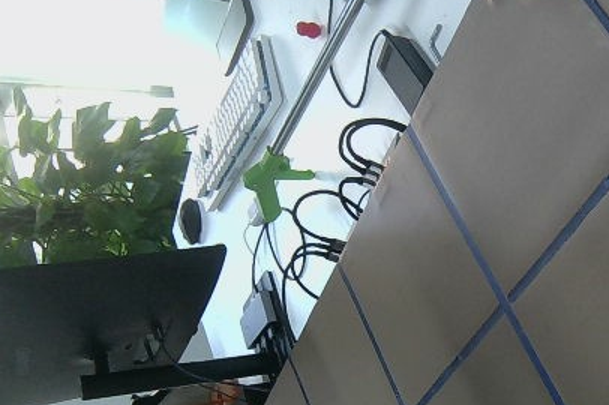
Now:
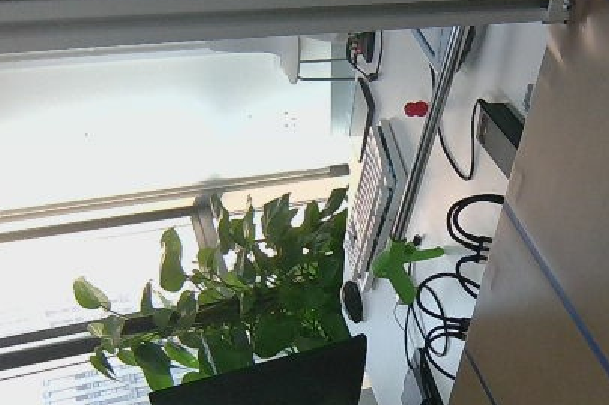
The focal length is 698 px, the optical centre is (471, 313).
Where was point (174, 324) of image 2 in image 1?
out of view
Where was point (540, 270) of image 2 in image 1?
[436, 191]
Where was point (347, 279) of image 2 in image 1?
[186, 197]
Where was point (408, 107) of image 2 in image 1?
[300, 26]
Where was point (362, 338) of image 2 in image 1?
[220, 247]
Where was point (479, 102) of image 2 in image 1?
[382, 33]
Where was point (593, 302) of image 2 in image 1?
[486, 221]
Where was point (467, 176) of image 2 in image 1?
[354, 103]
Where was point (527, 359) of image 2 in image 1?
[407, 273]
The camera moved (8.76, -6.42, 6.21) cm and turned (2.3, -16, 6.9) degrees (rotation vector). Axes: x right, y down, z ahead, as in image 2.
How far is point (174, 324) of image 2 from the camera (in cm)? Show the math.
Same point in image 1: out of view, so can't triangulate
Depth ≈ 292.4 cm
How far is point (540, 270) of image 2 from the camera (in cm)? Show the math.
Same point in image 1: (436, 191)
Lens distortion: small
Without the rotation = (436, 191) rotated by (-2.3, 16, -6.9) degrees = (620, 211)
Parallax in x = 620 - 540 = 80 px
Pixels from centre = 620 - 471 = 149 px
Depth = (focal length * move right - pixels from centre * move ahead) / parallax = (698 * 8.76 - 149 * 6.21) / 80 = (6114.48 - 925.29) / 80 = 5189.19 / 80 = 64.9 cm
